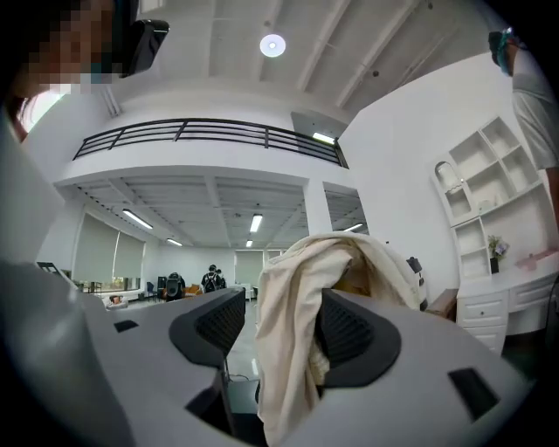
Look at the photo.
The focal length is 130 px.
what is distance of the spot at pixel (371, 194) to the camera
180 centimeters
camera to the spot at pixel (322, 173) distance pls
197 centimeters
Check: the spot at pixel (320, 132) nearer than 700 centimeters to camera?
Yes
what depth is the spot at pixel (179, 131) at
162 centimeters
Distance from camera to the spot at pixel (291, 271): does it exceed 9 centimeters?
Yes
